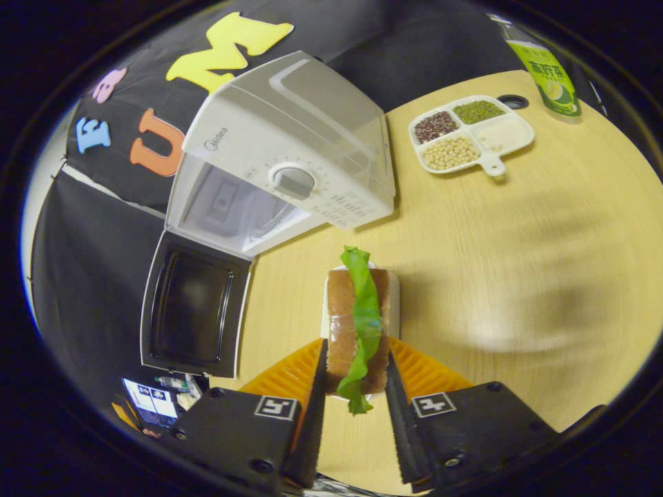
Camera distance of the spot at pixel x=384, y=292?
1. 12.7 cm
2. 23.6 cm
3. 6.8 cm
1. 12.7 cm
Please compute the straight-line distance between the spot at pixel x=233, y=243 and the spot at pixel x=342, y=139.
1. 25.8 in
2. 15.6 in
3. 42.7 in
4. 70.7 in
2. 15.6 in
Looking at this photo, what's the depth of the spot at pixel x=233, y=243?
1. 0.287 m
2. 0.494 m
2. 0.494 m
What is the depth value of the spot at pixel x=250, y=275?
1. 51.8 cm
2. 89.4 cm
1. 51.8 cm
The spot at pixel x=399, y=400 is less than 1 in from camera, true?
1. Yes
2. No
2. No
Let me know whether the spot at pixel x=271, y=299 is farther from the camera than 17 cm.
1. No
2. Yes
2. Yes
